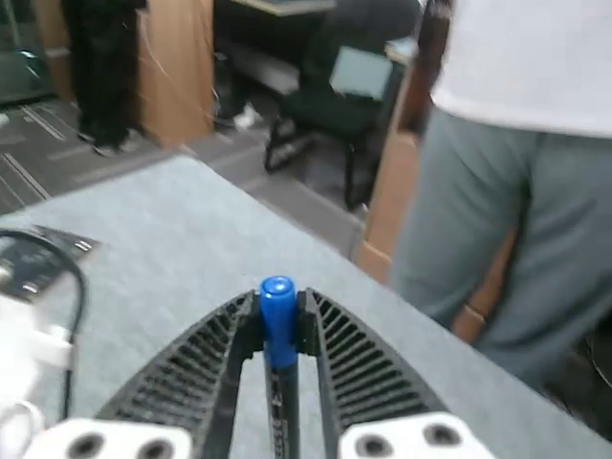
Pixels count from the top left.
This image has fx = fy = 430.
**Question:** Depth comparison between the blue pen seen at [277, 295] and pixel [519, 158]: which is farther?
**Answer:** Pixel [519, 158].

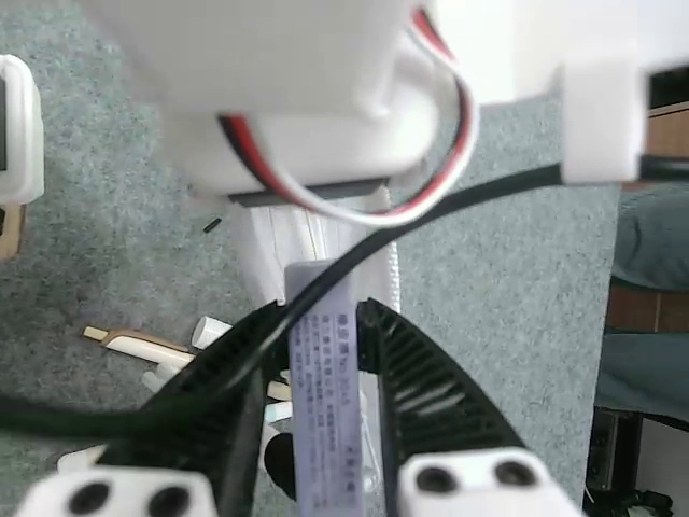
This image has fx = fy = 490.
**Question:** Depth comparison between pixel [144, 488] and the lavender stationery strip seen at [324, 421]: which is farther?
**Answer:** The lavender stationery strip seen at [324, 421].

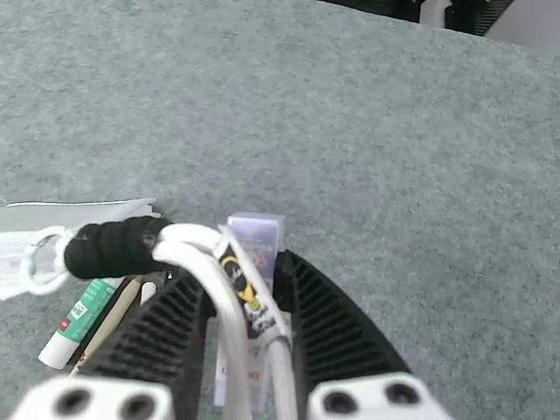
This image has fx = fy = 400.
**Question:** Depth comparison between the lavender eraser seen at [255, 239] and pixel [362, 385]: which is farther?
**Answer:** The lavender eraser seen at [255, 239].

